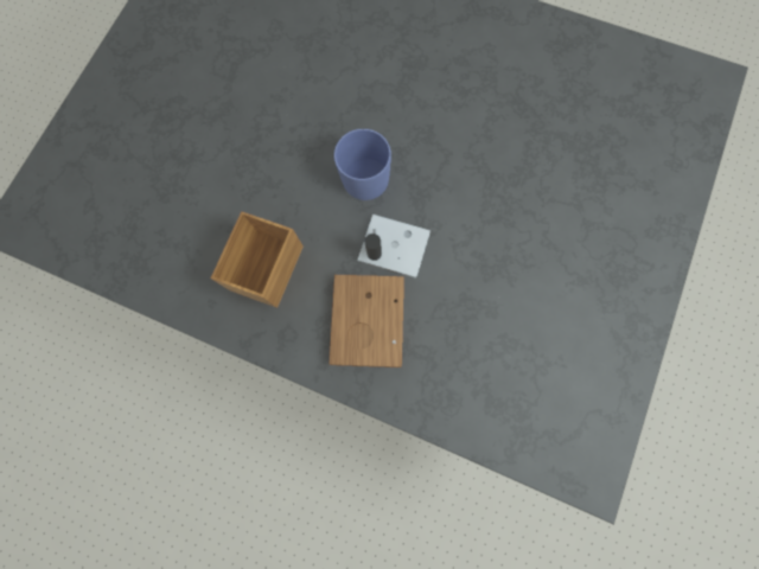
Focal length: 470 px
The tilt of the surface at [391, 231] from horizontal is 0 deg.
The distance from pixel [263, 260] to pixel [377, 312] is 0.204 meters.
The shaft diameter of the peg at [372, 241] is 0.024 meters.
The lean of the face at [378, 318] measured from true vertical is 90 deg.
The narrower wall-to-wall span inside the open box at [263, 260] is 0.075 meters.
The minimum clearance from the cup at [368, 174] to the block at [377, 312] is 0.131 meters.
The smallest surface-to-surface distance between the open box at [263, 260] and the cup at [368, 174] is 0.112 meters.
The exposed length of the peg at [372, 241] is 0.061 meters.
